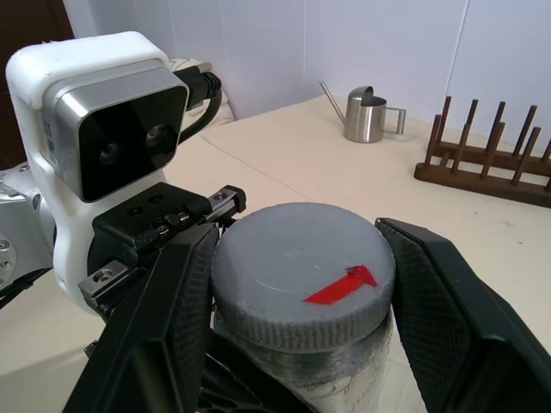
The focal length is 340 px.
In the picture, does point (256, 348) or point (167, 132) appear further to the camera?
point (167, 132)

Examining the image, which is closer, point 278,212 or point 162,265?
point 162,265

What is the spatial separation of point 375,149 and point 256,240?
532 mm

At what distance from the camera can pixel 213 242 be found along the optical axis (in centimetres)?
9.5

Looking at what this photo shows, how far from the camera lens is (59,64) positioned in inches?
3.87

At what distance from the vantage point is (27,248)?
0.172 meters

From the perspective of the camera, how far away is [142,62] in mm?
114

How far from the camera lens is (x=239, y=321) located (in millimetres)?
78

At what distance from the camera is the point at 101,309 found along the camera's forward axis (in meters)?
0.109

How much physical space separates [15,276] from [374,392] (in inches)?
6.94

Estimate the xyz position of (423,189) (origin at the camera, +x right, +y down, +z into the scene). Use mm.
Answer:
(206, -19, 466)

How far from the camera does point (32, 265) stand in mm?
176

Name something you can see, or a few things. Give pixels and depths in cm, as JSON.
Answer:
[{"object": "lid", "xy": [301, 270], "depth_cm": 8.3}]

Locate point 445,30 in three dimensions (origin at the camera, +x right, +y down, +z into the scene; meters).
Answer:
(0.298, -0.296, 0.587)

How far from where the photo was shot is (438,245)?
0.075 metres

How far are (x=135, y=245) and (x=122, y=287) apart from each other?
0.048 feet

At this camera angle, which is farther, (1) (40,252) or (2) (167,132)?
(1) (40,252)
